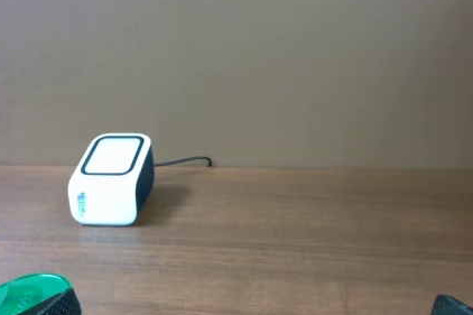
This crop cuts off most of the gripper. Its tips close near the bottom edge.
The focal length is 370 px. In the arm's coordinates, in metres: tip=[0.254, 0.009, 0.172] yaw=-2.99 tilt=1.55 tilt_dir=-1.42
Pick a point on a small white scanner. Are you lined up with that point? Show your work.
Small white scanner: at (112, 178)
Spot straight below the gripper: below the picture
Offset right in the picture ≈ -0.184 m
Offset up in the picture ≈ 0.349 m
Picture right, in the arm's axes = (cos(yaw), sin(yaw)) = (cos(-2.99), sin(-2.99)) = (-0.989, -0.151)
Picture up, in the arm's axes = (-sin(yaw), cos(yaw)) = (0.151, -0.989)
Move = offset right × picture right + offset up × picture up = -0.184 × (-0.989, -0.151) + 0.349 × (0.151, -0.989) = (0.235, -0.317) m
New position = tip + move = (0.254, 0.009) + (0.235, -0.317) = (0.489, -0.308) m
Distance to move = √(0.235² + (-0.317)²) = 0.395 m
Lined up (within 0.02 m)? 0.395 ≥ 0.02, so no
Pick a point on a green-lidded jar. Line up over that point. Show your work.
Green-lidded jar: at (29, 289)
Spot straight below the gripper: below the picture
Offset right in the picture ≈ -0.158 m
Offset up in the picture ≈ 0.121 m
Picture right, in the arm's axes = (cos(yaw), sin(yaw)) = (cos(-2.99), sin(-2.99)) = (-0.989, -0.151)
Picture up, in the arm's axes = (-sin(yaw), cos(yaw)) = (0.151, -0.989)
Move = offset right × picture right + offset up × picture up = -0.158 × (-0.989, -0.151) + 0.121 × (0.151, -0.989) = (0.175, -0.096) m
New position = tip + move = (0.254, 0.009) + (0.175, -0.096) = (0.429, -0.087) m
Distance to move = √(0.175² + (-0.096)²) = 0.200 m
Lined up already (within 0.02 m)? 0.200 ≥ 0.02, so no
